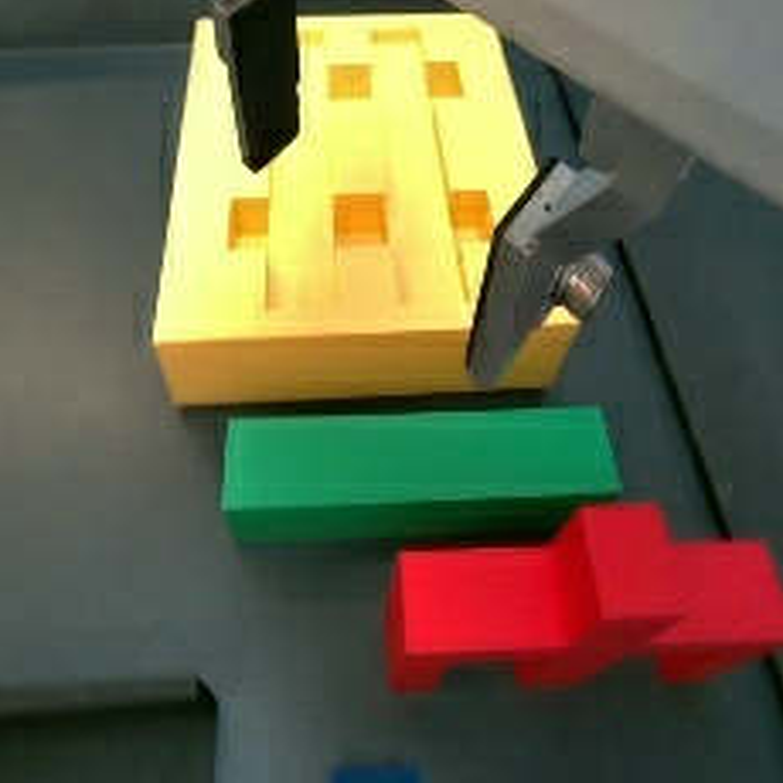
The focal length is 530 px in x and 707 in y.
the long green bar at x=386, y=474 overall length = 196 mm
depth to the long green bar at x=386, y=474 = 265 mm
